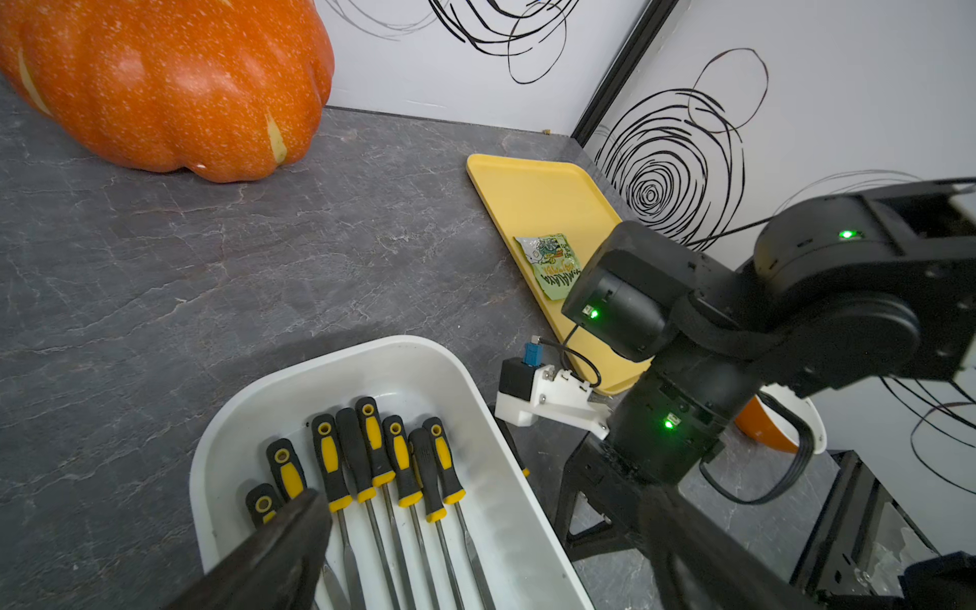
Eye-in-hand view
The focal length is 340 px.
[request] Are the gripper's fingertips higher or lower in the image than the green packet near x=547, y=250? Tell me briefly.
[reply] The gripper's fingertips are lower in the image.
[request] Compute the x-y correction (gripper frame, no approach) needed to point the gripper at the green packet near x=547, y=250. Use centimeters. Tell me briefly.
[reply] Go 8.6 cm right and 5.8 cm down.
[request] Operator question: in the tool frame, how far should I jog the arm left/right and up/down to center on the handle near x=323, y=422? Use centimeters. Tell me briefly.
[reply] You'd move 11.7 cm left and 9.2 cm down.
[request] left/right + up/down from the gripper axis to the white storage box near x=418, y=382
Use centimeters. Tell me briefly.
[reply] Move the gripper 5.5 cm left and 9.3 cm down.
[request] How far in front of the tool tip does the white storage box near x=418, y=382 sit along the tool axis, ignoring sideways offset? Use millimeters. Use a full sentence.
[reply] Measured along the approach axis, the fingertips are short of the white storage box near x=418, y=382 by 168 mm.
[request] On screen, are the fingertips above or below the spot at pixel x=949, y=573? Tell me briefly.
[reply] In the picture, the fingertips are above the spot at pixel x=949, y=573.
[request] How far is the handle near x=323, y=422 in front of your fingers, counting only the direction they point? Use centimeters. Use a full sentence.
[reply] The fingertips would draw level with the handle near x=323, y=422 after a forward move of 12.3 cm.
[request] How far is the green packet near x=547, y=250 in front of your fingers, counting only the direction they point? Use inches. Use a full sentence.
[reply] Projected onto the approach axis, the distance from the fingertips to the green packet near x=547, y=250 comes to 15.4 in.
